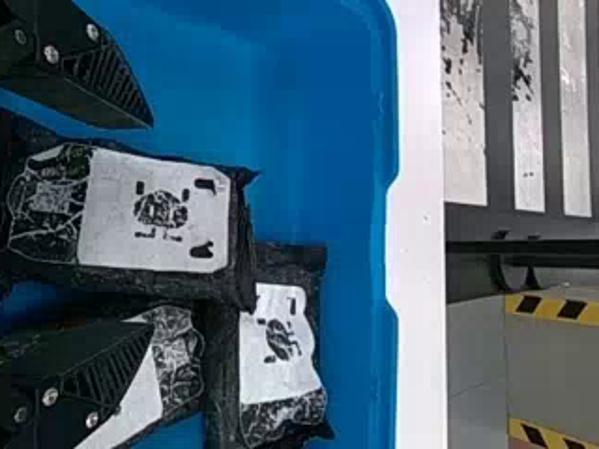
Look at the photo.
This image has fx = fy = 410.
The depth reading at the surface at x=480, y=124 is 203.8 centimetres.
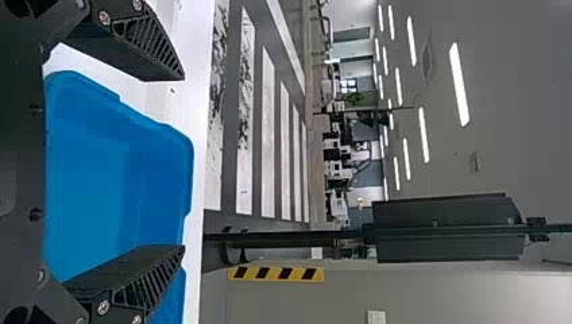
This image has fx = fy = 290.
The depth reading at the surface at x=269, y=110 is 386.5 centimetres.
